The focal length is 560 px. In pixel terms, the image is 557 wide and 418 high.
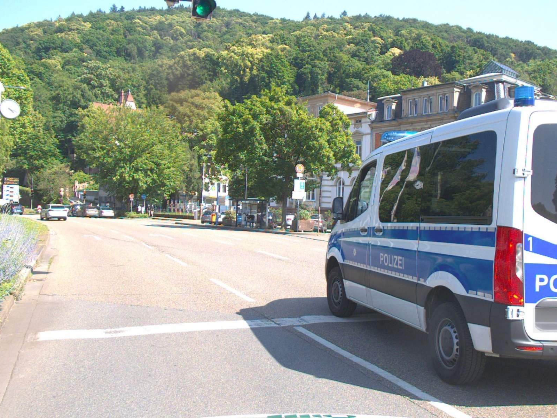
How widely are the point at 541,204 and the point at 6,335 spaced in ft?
20.1

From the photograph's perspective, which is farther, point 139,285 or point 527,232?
point 139,285

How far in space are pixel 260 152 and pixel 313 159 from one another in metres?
3.80

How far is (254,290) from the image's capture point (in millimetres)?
10491

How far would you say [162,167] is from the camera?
74.4 meters

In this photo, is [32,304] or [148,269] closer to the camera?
[32,304]

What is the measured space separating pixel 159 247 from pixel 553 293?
59.8ft

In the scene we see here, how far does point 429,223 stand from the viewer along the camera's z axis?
555 centimetres

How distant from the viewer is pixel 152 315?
8.28 metres

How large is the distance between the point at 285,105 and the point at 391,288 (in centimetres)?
3601

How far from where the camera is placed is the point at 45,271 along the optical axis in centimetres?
1336

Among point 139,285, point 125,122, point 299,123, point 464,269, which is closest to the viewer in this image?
point 464,269

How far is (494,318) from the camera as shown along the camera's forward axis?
4.39 m

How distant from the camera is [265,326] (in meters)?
7.56

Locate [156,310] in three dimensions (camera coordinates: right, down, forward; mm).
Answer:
(-1847, 1465, 8522)

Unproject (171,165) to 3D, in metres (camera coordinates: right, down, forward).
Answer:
(-14.04, -5.40, 73.49)

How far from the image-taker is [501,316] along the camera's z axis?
14.1 ft

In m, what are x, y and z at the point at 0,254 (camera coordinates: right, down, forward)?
(-3.27, 0.50, 6.64)

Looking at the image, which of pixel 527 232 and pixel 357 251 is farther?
pixel 357 251

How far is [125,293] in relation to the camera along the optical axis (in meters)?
9.99

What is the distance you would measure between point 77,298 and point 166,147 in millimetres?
67365

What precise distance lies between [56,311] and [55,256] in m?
9.81

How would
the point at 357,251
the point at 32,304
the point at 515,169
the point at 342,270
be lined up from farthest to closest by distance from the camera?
1. the point at 32,304
2. the point at 342,270
3. the point at 357,251
4. the point at 515,169
